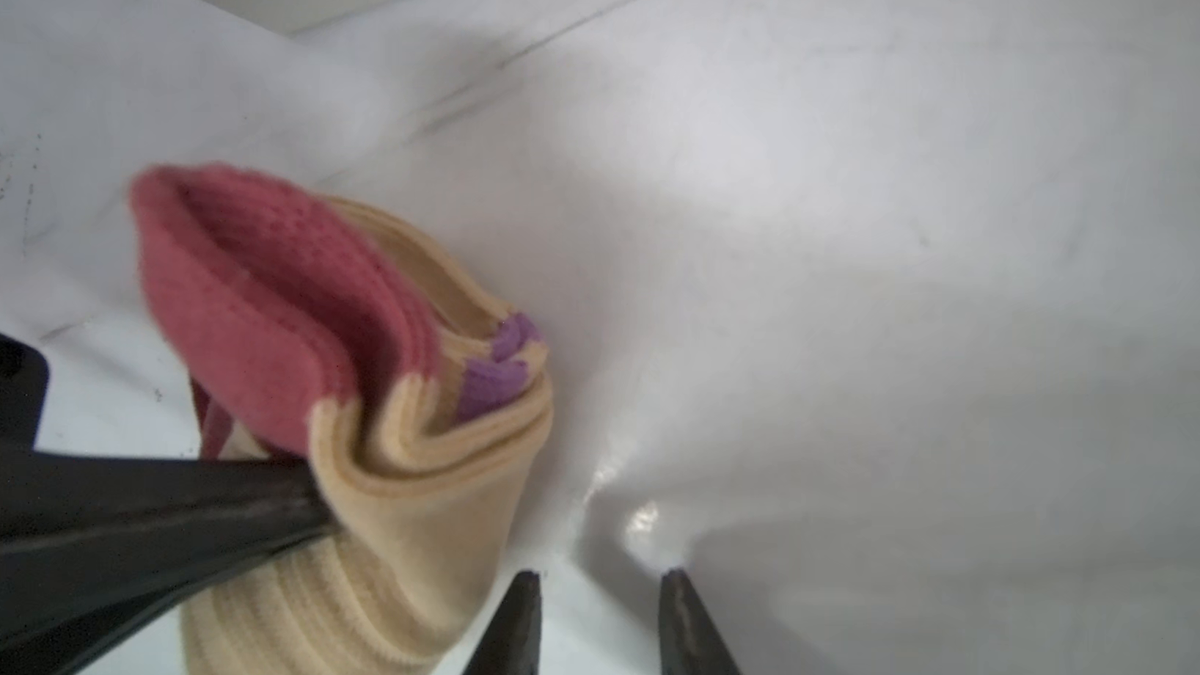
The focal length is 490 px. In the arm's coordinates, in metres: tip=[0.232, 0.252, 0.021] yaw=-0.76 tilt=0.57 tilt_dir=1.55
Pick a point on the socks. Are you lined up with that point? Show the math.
Socks: pixel (367, 480)
Spot straight below the gripper: (611, 566)
Error right in the image ≈ -0.015 m
Error up in the image ≈ 0.033 m
Image right, in the arm's axes = (cos(yaw), sin(yaw)) = (cos(-0.76), sin(-0.76)) = (0.725, -0.689)
Image up, in the arm's axes = (-sin(yaw), cos(yaw)) = (0.689, 0.725)
Move = error right × image right + error up × image up = -0.015 × (0.725, -0.689) + 0.033 × (0.689, 0.725) = (0.012, 0.034) m
New position = tip + move = (0.232, 0.252) + (0.012, 0.034) = (0.244, 0.286) m
Distance to move = √(0.012² + 0.034²) = 0.036 m
Lined up (within 0.02 m)? 0.036 ≥ 0.02, so no
